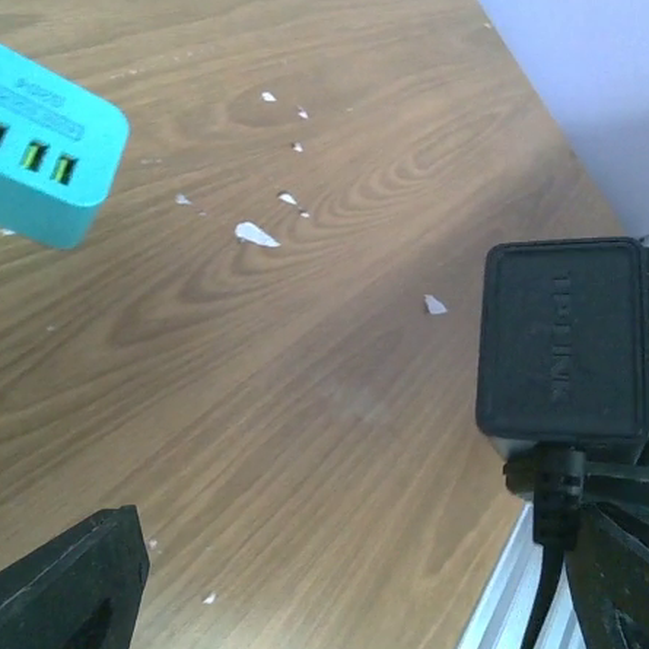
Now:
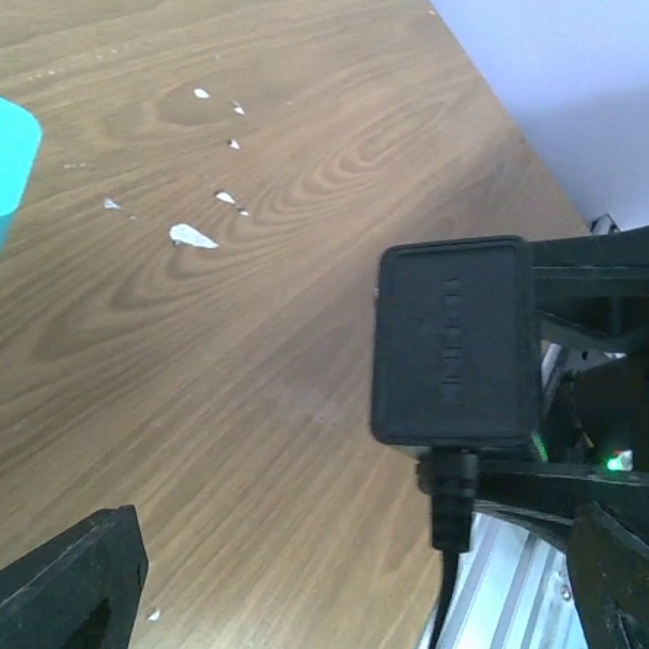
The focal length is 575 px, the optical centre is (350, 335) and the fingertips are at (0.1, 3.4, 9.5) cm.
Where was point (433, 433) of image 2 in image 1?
[542, 428]
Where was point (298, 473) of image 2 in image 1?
[347, 471]
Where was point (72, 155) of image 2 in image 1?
[149, 151]
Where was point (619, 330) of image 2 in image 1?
out of view
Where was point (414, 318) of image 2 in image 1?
[523, 315]
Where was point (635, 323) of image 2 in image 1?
out of view
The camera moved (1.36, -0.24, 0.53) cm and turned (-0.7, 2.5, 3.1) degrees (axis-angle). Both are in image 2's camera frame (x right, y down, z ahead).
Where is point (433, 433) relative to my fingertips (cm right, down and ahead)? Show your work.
In image 1: (542, 428)
Lens distortion: small
Without the rotation = (542, 428) rotated by (0.7, -2.5, -3.1) degrees = (519, 410)
Disparity in x = 519 - 433 = 86 px
Pixels from centre = 519 - 350 = 169 px
Depth = (focal length × move right - pixels from centre × move ahead) / disparity = (575 × 1.36 - 169 × 0.53) / 86 = (782 - 89.57) / 86 = 692.43 / 86 = 8.1 cm
Right of the camera = (x - centre x) × depth / focal length = (433 - 350) × 8.1 / 575 = 1.2 cm
Down from the camera = (y - centre y) × depth / focal length = (433 - 335) × 8.1 / 575 = 1.4 cm
Offset = (right, down, depth) - fingertips = (1.2, 1.4, 8.1) - (0.1, 3.4, 9.5) = (1.1, -2.0, -1.4) cm
Would the fingertips close on that exact spot? no
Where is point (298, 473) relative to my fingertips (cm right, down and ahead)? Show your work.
In image 1: (347, 471)
Lens distortion: small
Without the rotation = (347, 471) rotated by (0.7, -2.5, -3.1) degrees = (329, 464)
Disparity in x = 329 - 298 = 31 px
Pixels from centre = 329 - 350 = -21 px
Depth = (focal length × move right - pixels from centre × move ahead) / disparity = (575 × 1.36 - (-21) × 0.53) / 31 = (782 - (-11.13)) / 31 = 793.13 / 31 = 25.6 cm
Right of the camera = (x - centre x) × depth / focal length = (298 - 350) × 25.6 / 575 = -2.3 cm
Down from the camera = (y - centre y) × depth / focal length = (473 - 335) × 25.6 / 575 = 6.1 cm
Offset = (right, down, depth) - fingertips = (-2.3, 6.1, 25.6) - (0.1, 3.4, 9.5) = (-2.4, 2.7, 16.1) cm
Would the fingertips close on that exact spot? no
